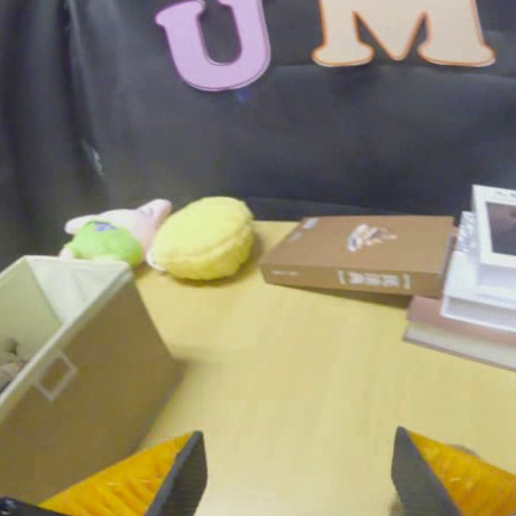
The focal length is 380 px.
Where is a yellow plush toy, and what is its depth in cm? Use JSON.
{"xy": [204, 240], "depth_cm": 54.5}
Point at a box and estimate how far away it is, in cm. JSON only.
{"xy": [379, 254], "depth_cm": 50.3}
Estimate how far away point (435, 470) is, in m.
0.109
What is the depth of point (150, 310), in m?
0.554
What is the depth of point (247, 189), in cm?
90.9
